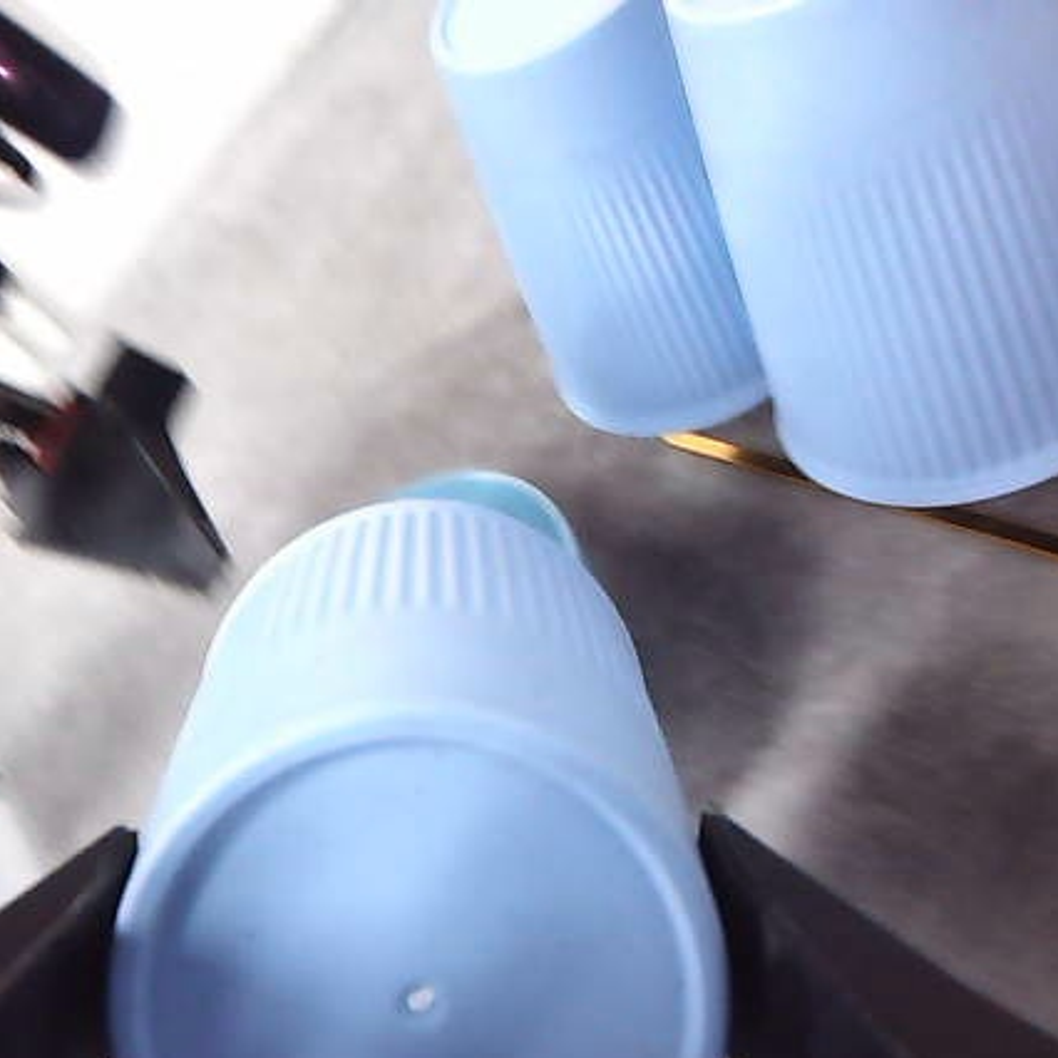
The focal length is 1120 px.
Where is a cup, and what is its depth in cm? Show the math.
Position in the image: (420, 957)
Endpoints: (145, 833), (691, 833)
Size in the image = 691 − 145 = 546 px
True size ≈ 4.8 cm
Depth = focal length × true size ÷ size in the image = 1120 × 4.8 ÷ 546 = 9.8 cm
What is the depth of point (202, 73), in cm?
79.5
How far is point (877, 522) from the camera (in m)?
0.293
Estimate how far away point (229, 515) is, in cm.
51.9
